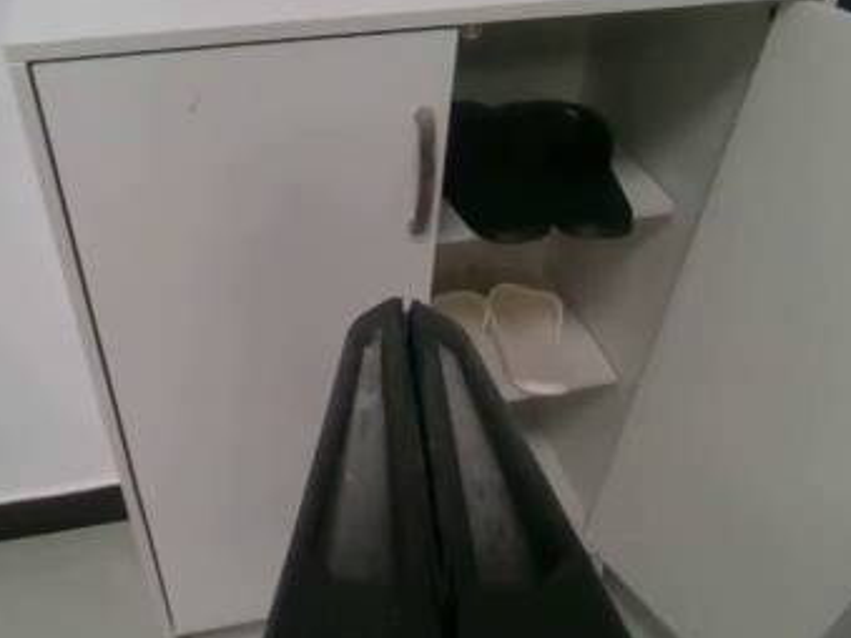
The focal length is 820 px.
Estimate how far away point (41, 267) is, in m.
0.92
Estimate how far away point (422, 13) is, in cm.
51.2
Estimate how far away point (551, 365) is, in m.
0.94
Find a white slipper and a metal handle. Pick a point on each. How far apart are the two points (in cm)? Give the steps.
White slipper: at (523, 307), depth ~ 98.6 cm
Metal handle: at (428, 114), depth ~ 56.1 cm
Offset in the image plane ~ 19.0 cm
Depth offset = 98.6 - 56.1 = 42.5 cm
Straight-line distance = sqrt(offset in the image plane**2 + depth offset**2) = sqrt(19.0**2 + 42.5**2) = 46.6 cm
